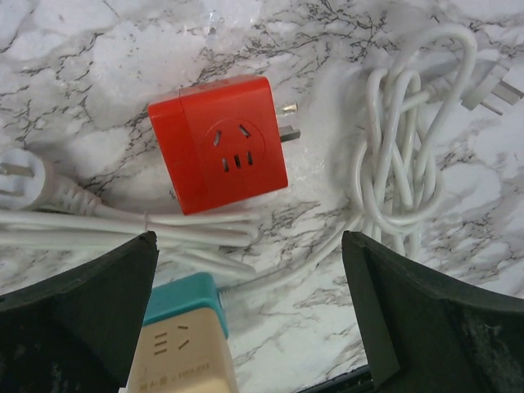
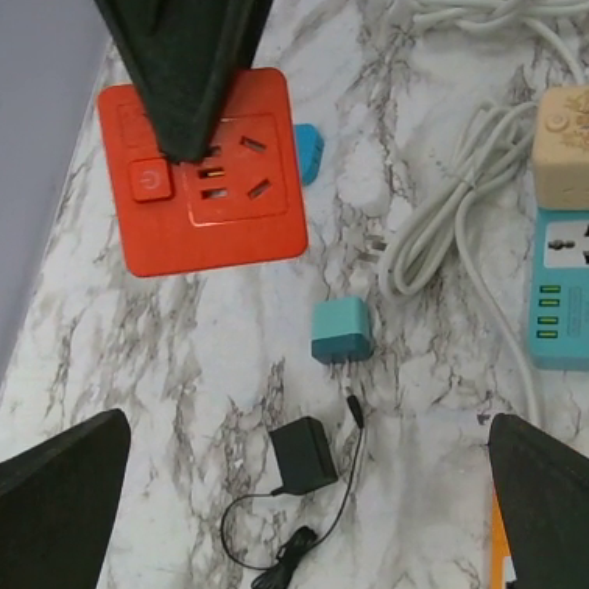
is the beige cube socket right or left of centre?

right

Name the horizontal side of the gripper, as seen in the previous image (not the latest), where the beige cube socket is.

left

